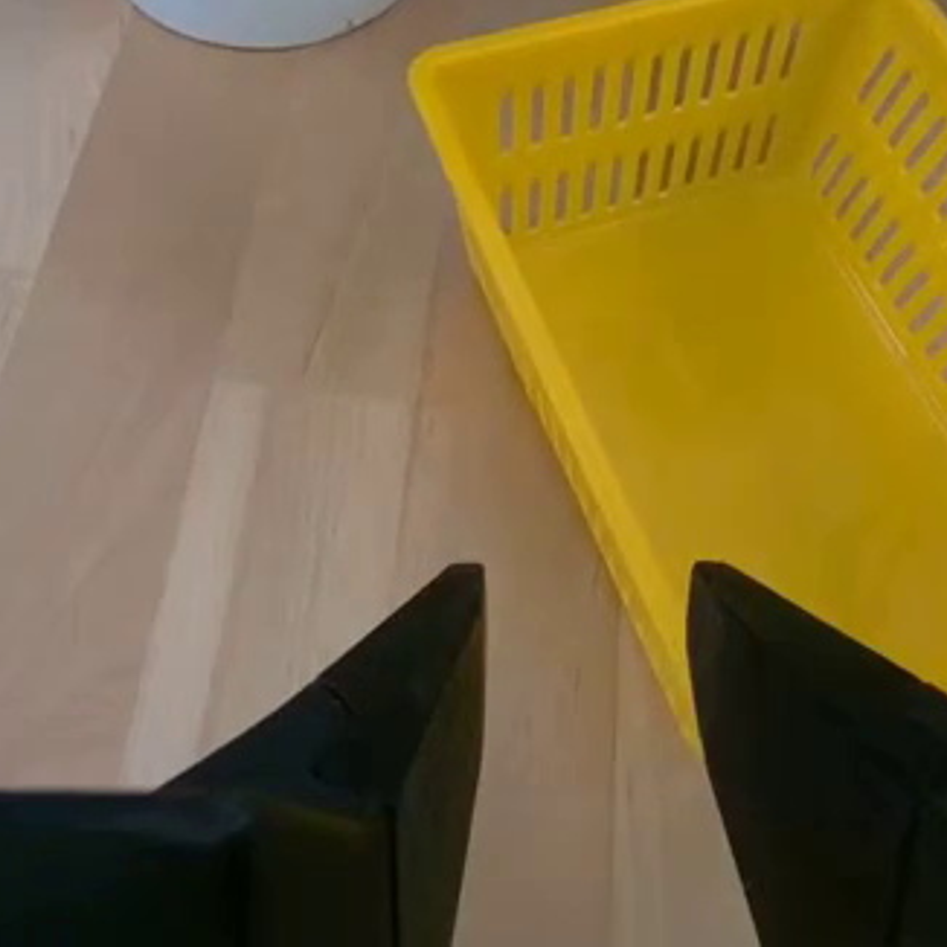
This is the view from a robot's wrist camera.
Measured from the fingertips, the yellow basket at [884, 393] is 14.1 cm away.
